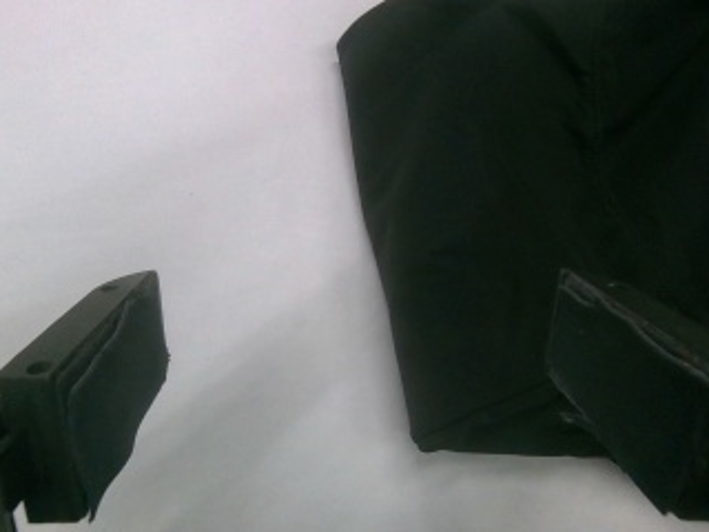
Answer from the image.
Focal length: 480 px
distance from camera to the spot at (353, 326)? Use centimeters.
16.0 centimeters
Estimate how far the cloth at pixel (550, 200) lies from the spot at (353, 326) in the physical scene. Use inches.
3.4 inches
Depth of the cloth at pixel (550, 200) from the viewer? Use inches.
7.1 inches
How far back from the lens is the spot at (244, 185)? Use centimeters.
17.8 centimeters
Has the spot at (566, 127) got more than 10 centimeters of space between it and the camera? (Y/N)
Y
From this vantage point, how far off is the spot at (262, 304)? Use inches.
6.1 inches
